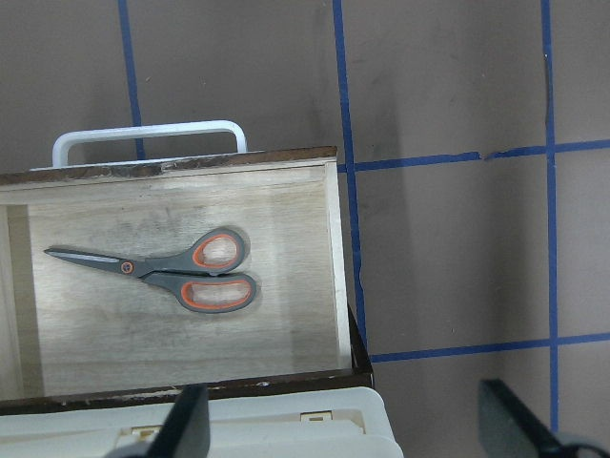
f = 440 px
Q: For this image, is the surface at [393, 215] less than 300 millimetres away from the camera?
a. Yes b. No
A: b
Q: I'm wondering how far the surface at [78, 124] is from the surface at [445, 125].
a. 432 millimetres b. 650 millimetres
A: a
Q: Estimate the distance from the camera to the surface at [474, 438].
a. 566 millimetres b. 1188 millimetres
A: a
